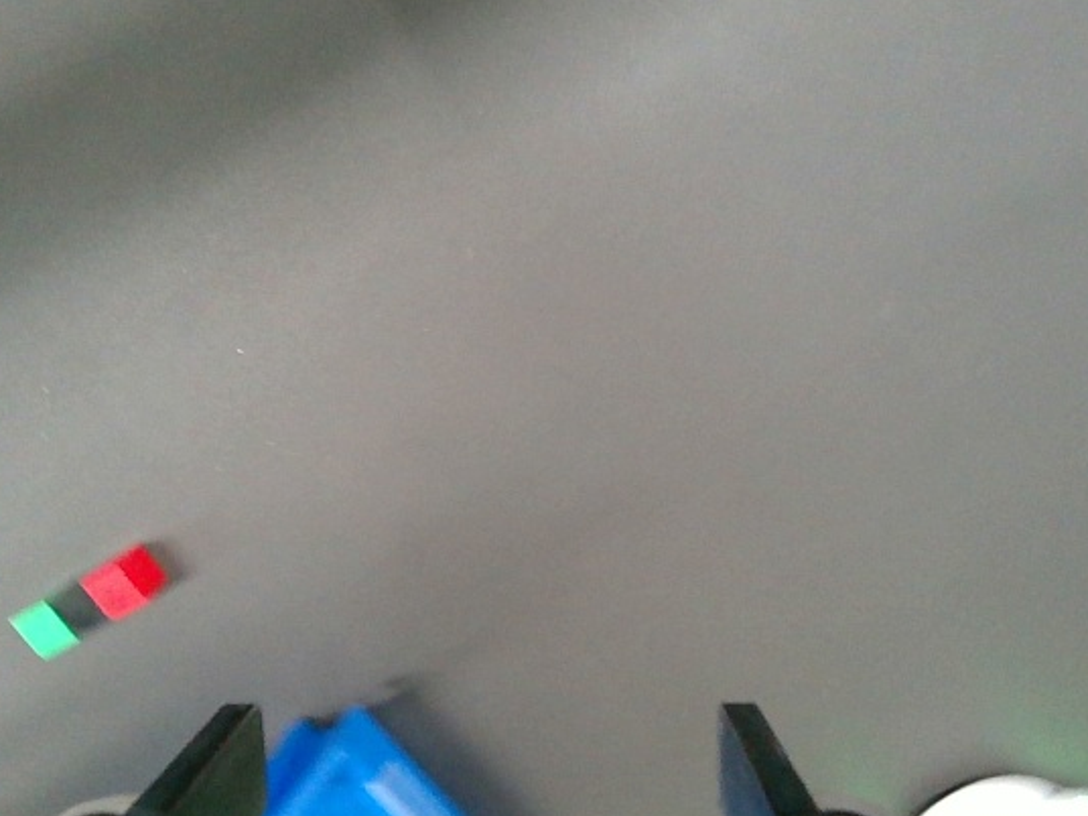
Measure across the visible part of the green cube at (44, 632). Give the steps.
True size ~ 4.3 cm
Opposite edges: (26, 610), (61, 652)
Size in the image = sqrt((61 - 26)**2 + (652 - 610)**2) = 55 px
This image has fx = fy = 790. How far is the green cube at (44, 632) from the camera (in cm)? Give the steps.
Distance = focal length * true size / size in the image = 790 * 4.3 / 55 = 61.8 cm
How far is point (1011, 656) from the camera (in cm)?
63.9
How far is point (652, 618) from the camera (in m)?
0.624
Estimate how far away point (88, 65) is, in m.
0.492
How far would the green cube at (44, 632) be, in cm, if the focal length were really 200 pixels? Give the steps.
Distance = focal length * true size / size in the image = 200 * 4.3 / 55 = 15.6 cm
